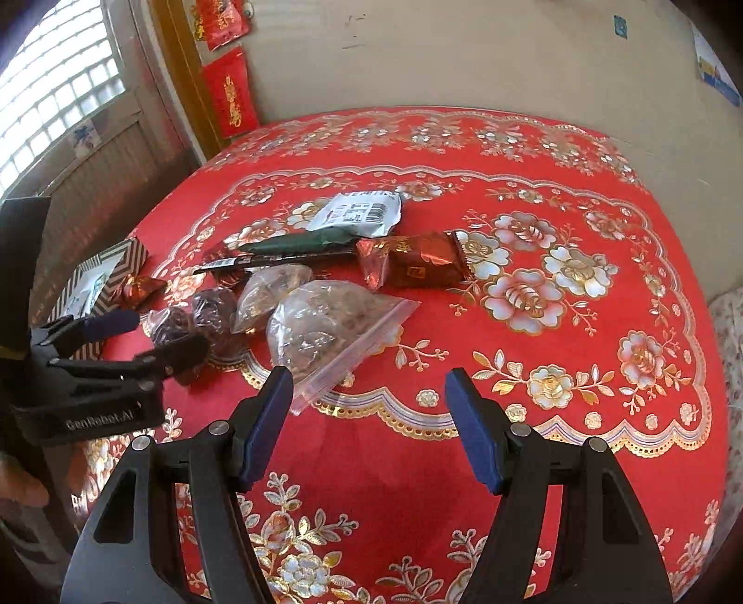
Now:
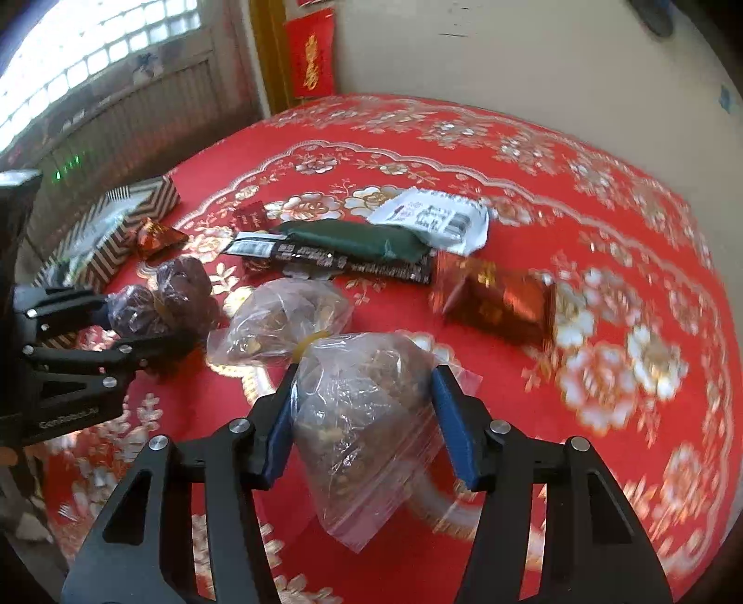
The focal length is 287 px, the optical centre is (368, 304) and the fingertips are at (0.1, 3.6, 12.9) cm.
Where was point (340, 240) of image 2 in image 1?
[287, 247]
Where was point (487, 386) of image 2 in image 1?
[423, 321]
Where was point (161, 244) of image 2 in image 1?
[146, 292]
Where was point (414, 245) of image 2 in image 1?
[345, 236]
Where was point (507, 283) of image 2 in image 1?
[421, 245]
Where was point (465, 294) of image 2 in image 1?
[392, 265]
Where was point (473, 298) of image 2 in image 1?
[400, 265]
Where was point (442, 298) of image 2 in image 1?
[377, 275]
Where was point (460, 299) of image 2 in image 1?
[390, 269]
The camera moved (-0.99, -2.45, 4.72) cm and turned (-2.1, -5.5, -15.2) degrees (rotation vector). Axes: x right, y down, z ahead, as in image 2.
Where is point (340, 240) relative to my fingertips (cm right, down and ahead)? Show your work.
Same point in image 1: (287, 247)
Lens distortion: too large to triangulate
Estimated depth ≈ 16.5 cm
Right of the camera = (x − centre x) × depth ÷ focal length = (340 − 368) × 16.5 ÷ 287 = -1.6 cm
Down from the camera = (y − centre y) × depth ÷ focal length = (240 − 304) × 16.5 ÷ 287 = -3.7 cm
Offset = (right, down, depth) − fingertips = (-1.6, -3.7, 16.5) − (0.1, 3.6, 12.9) = (-1.7, -7.3, 3.6) cm
Would the fingertips close on that exact spot? no
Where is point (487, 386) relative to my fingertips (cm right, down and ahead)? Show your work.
Same point in image 1: (423, 321)
Lens distortion: too large to triangulate
Estimated depth ≈ 12.8 cm
Right of the camera ≈ 5.9 cm
Down from the camera ≈ 4.1 cm
Offset = (right, down, depth) − fingertips = (5.9, 4.1, 12.8) − (0.1, 3.6, 12.9) = (5.8, 0.5, -0.1) cm
Would the fingertips close on that exact spot? no
